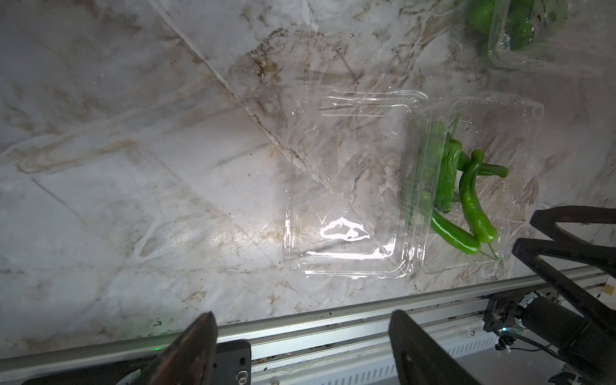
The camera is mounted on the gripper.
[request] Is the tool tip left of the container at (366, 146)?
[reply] yep
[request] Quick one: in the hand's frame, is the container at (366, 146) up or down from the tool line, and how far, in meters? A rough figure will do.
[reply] up: 0.03 meters
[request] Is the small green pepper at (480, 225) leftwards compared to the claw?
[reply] nope
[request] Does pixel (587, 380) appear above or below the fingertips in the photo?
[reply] below
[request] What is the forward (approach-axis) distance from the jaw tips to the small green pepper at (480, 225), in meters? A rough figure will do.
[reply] 0.13 meters
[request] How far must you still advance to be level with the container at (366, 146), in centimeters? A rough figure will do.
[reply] 17 centimeters
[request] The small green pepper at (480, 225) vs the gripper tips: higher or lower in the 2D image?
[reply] higher
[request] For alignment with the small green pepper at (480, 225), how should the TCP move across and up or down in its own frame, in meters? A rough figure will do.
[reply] right: 0.18 meters, down: 0.04 meters
